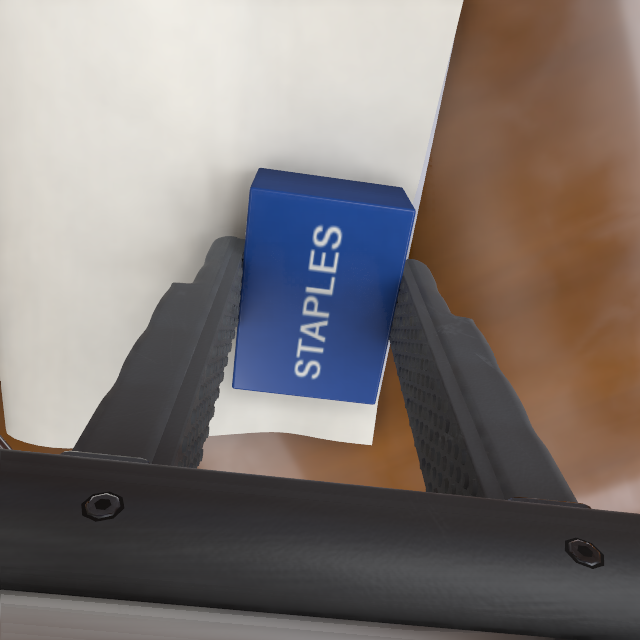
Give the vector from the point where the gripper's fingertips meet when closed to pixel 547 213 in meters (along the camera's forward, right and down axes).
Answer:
(0.004, 0.081, -0.024)

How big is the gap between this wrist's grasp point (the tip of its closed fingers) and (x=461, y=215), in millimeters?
56

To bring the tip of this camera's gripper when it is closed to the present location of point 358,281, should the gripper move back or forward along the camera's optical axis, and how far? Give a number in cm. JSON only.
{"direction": "back", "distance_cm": 2.0}

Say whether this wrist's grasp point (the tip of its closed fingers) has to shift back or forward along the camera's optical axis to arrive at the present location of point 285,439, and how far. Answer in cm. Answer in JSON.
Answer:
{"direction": "forward", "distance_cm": 4.5}

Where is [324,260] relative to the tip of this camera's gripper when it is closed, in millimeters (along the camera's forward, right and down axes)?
(-23, 2, -5)

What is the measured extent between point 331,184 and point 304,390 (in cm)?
6.9

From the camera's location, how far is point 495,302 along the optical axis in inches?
8.91

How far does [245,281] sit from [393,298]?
4.7 cm

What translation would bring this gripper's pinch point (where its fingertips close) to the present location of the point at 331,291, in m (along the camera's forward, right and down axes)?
(-0.018, 0.004, 0.005)

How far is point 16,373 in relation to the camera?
0.693 feet

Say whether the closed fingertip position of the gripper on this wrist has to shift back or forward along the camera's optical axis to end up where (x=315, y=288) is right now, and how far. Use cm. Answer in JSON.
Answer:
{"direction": "back", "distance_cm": 1.9}

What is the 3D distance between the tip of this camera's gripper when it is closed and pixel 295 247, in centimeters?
2.7

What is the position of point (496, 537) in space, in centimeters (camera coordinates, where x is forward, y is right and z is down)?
(7.4, 2.2, 2.7)

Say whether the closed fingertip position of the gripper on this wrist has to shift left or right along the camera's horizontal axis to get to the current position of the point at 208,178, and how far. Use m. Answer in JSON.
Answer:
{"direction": "left", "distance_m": 0.036}

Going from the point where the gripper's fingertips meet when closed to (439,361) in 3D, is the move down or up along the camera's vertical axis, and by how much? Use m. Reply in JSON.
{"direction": "down", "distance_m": 0.023}

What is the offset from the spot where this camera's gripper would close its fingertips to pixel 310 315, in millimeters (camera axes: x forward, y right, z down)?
(-15, -2, 12)

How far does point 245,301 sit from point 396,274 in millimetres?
48

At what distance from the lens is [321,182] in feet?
0.64

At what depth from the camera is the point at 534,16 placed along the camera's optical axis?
0.18m

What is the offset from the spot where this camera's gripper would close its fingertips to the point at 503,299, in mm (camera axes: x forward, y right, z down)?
(18, 70, 6)
